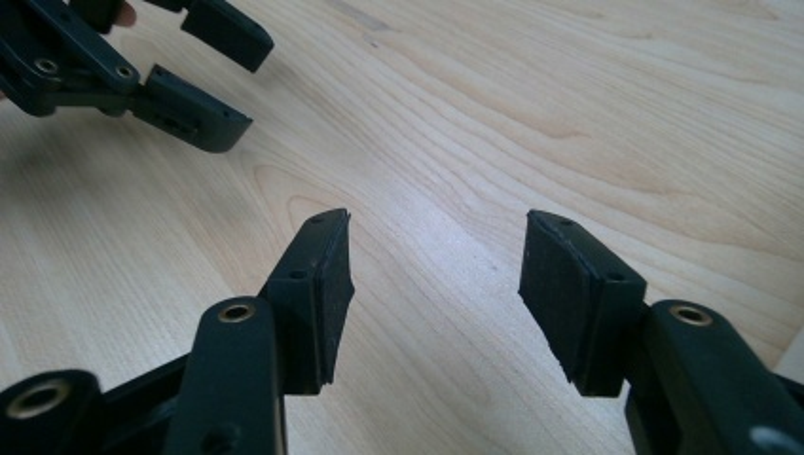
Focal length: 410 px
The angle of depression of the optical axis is 58 degrees.
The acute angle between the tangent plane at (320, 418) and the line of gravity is 90 degrees.
